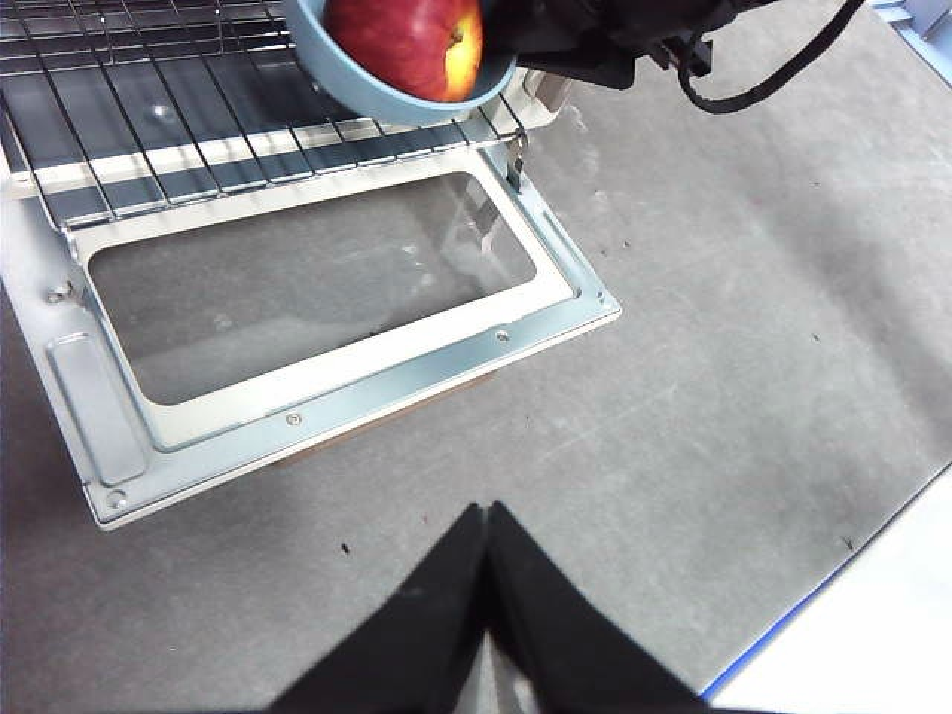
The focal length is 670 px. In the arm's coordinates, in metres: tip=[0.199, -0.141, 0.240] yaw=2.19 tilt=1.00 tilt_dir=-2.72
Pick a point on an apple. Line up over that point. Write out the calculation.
Apple: pixel (421, 45)
Spot straight below the gripper: (341, 707)
Gap right in the picture ~ -0.012 m (measured parallel to the ground, though from here the point appears right of the landing spot)
Gap up in the picture ~ 0.243 m
Picture right, in the arm's axes = (cos(yaw), sin(yaw)) = (cos(2.19), sin(2.19)) = (-0.580, 0.814)
Picture up, in the arm's axes = (-sin(yaw), cos(yaw)) = (-0.814, -0.580)
Move = gap right * picture right + gap up * picture up = -0.012 * (-0.580, 0.814) + 0.243 * (-0.814, -0.580) = (-0.191, -0.151) m
New position = tip + move = (0.199, -0.141) + (-0.191, -0.151) = (0.008, -0.292) m
Distance to move = sqrt((-0.191)**2 + (-0.151)**2) = 0.243 m
Lined up before the move (within 0.02 m)? 0.243 >= 0.02, so no
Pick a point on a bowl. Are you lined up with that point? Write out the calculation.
Bowl: pixel (342, 78)
Spot straight below the gripper: (341, 707)
Gap right in the picture ~ -0.043 m
Gap up in the picture ~ 0.227 m
Picture right, in the arm's axes = (cos(yaw), sin(yaw)) = (cos(2.19), sin(2.19)) = (-0.580, 0.814)
Picture up, in the arm's axes = (-sin(yaw), cos(yaw)) = (-0.814, -0.580)
Move = gap right * picture right + gap up * picture up = -0.043 * (-0.580, 0.814) + 0.227 * (-0.814, -0.580) = (-0.160, -0.167) m
New position = tip + move = (0.199, -0.141) + (-0.160, -0.167) = (0.039, -0.308) m
Distance to move = sqrt((-0.160)**2 + (-0.167)**2) = 0.231 m
Lined up (within 0.02 m)? 0.231 >= 0.02, so no
